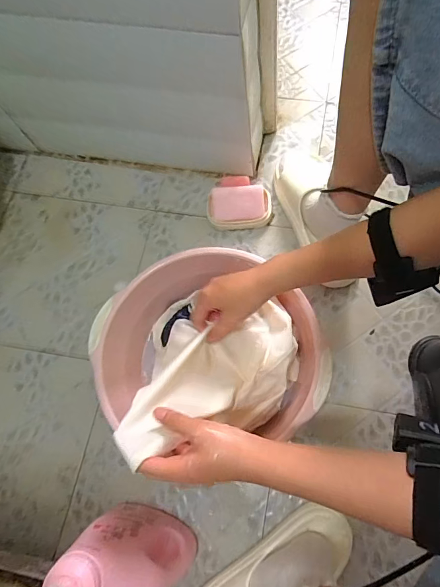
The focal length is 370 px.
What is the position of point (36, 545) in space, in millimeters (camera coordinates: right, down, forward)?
(-272, 385, 614)

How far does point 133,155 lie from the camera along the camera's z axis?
30.52 inches

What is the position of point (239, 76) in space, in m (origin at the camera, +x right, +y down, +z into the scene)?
(0.033, -0.311, 0.529)

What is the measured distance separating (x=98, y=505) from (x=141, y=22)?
0.689 m

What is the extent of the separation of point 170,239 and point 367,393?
453 millimetres

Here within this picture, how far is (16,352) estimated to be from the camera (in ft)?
2.355

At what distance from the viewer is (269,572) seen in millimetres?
475

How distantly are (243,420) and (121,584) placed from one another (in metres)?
0.215

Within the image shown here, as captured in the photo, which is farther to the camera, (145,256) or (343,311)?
(145,256)

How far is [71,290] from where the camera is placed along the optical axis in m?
0.740

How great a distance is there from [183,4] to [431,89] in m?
0.327

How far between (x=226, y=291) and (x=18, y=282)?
50.0 centimetres

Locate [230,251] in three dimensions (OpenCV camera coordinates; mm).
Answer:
(21, -63, 559)

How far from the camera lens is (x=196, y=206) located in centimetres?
75.8

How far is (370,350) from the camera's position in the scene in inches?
23.83

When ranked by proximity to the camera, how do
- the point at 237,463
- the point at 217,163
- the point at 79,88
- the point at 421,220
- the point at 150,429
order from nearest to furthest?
the point at 421,220 → the point at 237,463 → the point at 150,429 → the point at 79,88 → the point at 217,163

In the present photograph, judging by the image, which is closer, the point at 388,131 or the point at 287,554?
the point at 388,131

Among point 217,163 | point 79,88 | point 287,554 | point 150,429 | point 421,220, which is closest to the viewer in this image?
point 421,220

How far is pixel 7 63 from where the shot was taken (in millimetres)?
620

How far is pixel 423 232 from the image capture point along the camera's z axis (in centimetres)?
30.9

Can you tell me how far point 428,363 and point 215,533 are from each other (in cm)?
42.0

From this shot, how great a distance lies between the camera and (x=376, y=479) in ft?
0.939
